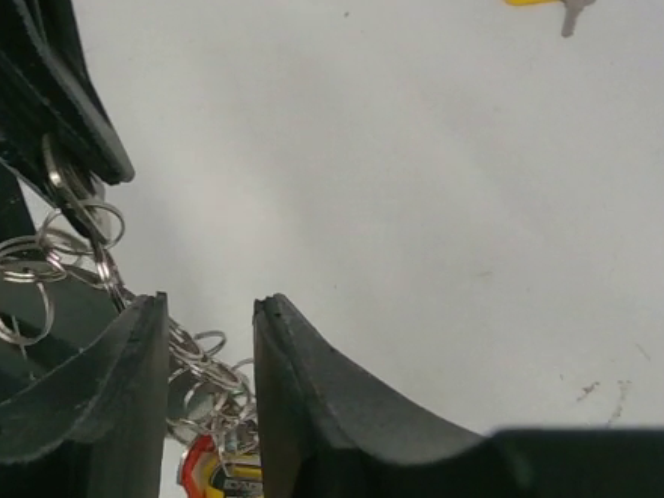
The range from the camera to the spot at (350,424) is eight centimetres.
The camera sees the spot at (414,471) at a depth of four centimetres.
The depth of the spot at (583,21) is forty-eight centimetres.
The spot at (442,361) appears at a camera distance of thirty-seven centimetres.
